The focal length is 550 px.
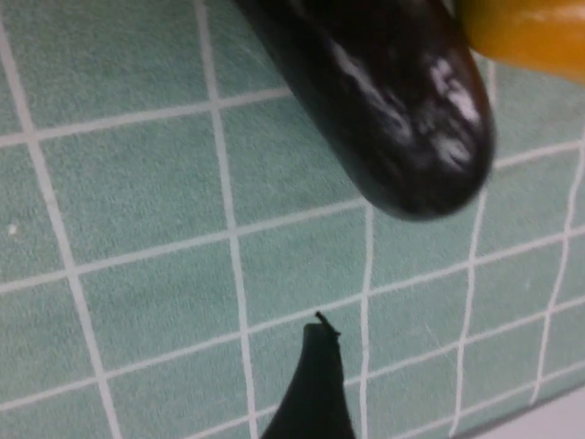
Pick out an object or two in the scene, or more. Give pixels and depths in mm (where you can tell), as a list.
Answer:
- mango (557, 42)
- checked tablecloth (119, 274): 166 mm

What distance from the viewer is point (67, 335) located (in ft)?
0.546

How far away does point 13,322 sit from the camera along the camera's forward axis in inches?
6.21

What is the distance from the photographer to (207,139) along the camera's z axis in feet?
0.535

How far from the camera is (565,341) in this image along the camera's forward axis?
283mm

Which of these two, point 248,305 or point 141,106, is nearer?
point 141,106

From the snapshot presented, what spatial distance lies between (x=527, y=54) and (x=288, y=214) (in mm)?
84

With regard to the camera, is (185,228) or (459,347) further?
(459,347)

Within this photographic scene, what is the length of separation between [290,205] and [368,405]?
10.7 centimetres

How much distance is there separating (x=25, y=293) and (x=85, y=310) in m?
0.018

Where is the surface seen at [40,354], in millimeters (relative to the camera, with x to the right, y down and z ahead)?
(-77, 41, 165)

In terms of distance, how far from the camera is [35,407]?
0.171 m

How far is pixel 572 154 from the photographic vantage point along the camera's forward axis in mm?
232

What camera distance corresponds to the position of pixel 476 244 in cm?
22.8

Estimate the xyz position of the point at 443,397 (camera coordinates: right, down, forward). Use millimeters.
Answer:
(70, 83, 259)

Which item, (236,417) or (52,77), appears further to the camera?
(236,417)

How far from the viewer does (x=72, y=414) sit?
178mm

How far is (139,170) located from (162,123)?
15 mm
